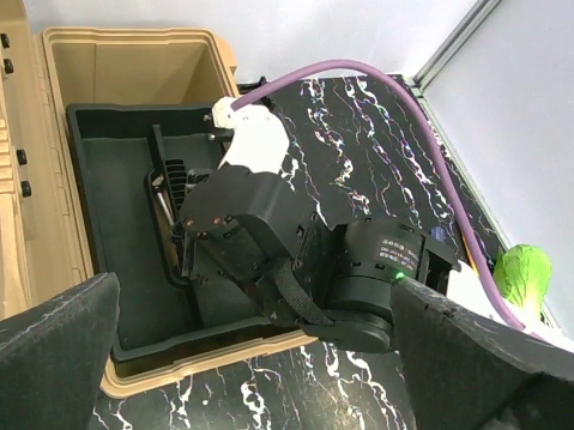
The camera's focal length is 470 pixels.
closer to camera (the box at (131, 44) vs the spot at (55, 149)): spot at (55, 149)
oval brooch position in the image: can't see any oval brooch
